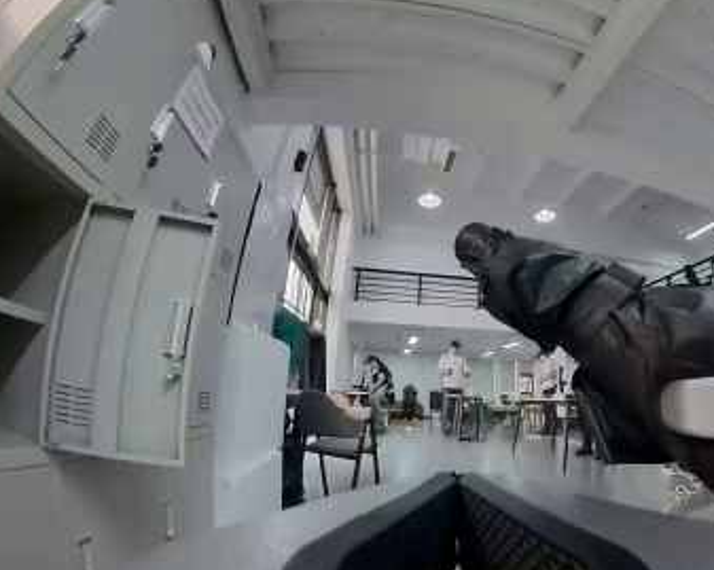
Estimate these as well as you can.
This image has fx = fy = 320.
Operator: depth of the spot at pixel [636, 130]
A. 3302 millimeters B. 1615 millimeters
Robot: B. 1615 millimeters
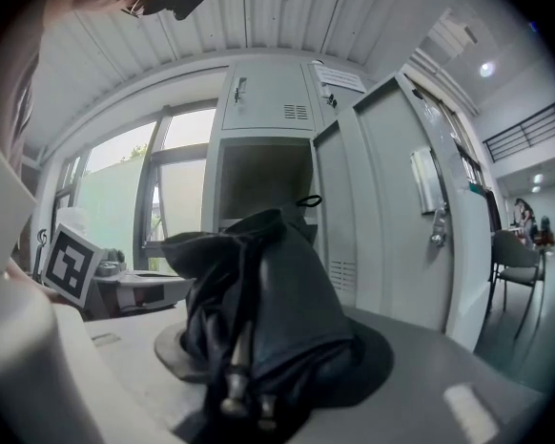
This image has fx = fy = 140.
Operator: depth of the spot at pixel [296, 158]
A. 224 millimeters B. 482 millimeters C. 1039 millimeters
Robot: B. 482 millimeters
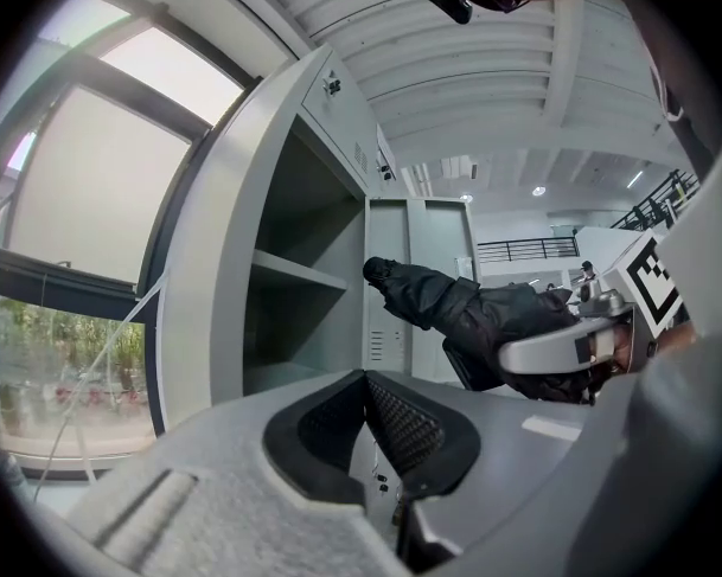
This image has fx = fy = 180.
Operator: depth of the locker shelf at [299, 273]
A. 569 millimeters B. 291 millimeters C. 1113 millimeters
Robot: B. 291 millimeters
